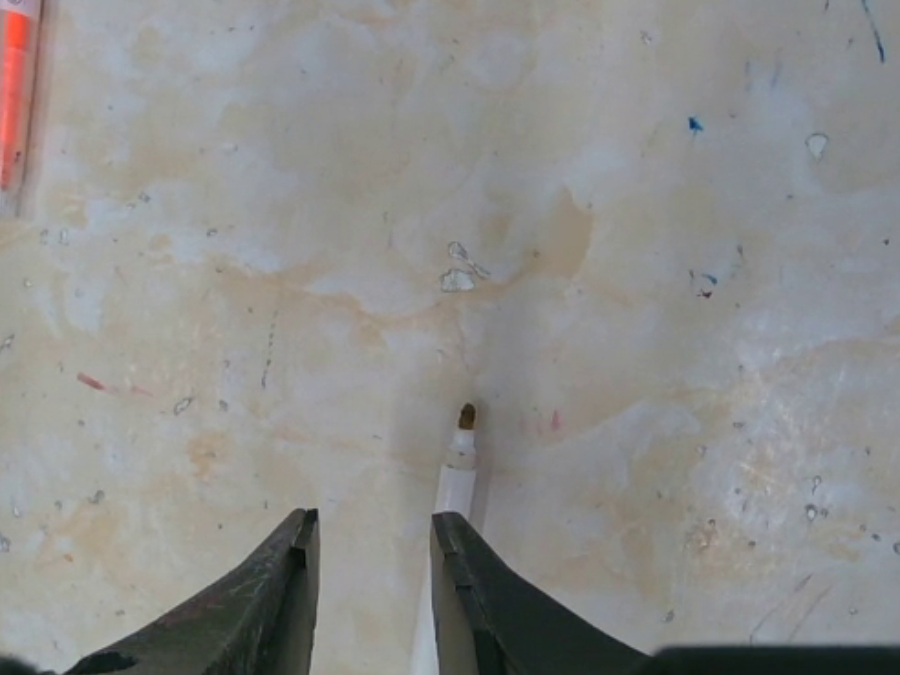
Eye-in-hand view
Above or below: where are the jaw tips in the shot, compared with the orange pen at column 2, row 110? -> below
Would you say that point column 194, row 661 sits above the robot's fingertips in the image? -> no
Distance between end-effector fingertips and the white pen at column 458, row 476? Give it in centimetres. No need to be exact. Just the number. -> 4
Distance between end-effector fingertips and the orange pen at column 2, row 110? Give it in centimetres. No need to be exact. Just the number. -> 16
